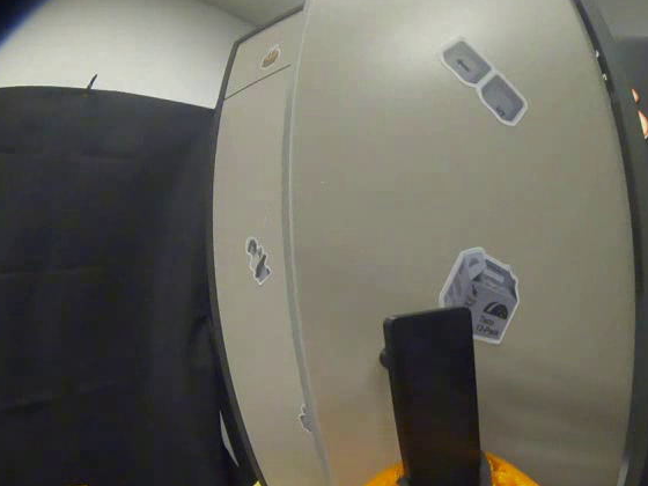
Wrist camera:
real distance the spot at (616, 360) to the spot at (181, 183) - 57 in.
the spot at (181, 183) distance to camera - 54 in.
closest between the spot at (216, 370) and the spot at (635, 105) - The spot at (635, 105).
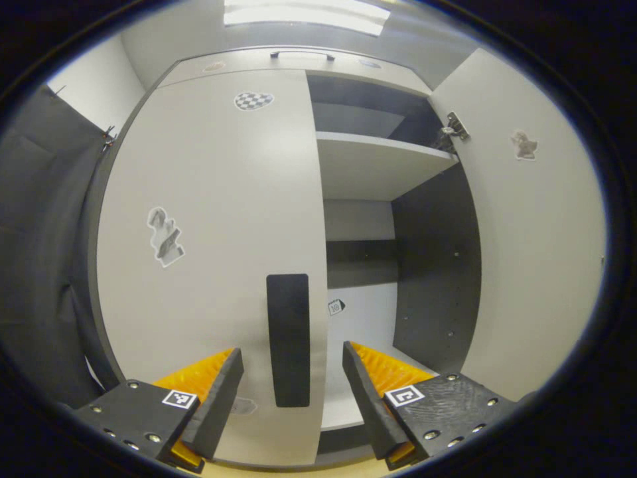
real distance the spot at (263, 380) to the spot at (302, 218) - 7 in.
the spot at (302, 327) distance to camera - 5 in.
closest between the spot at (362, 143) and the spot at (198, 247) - The spot at (198, 247).
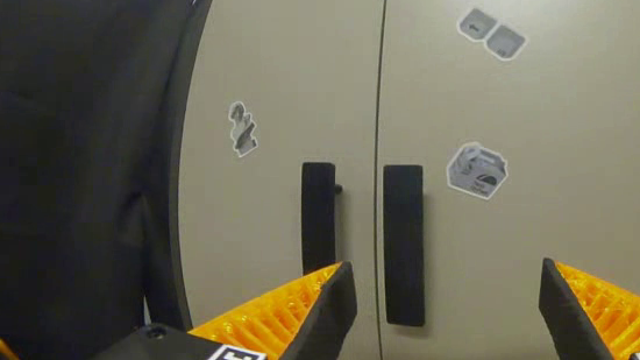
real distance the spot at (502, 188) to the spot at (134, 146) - 45 in.
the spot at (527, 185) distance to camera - 10 in.
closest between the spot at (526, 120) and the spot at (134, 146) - The spot at (526, 120).
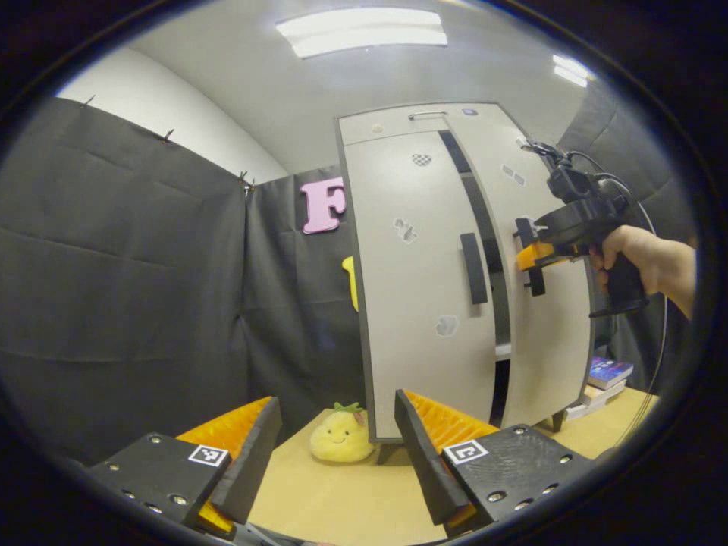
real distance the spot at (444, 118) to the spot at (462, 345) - 26 in.
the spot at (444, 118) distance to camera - 21 in.
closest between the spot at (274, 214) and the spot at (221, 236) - The spot at (221, 236).
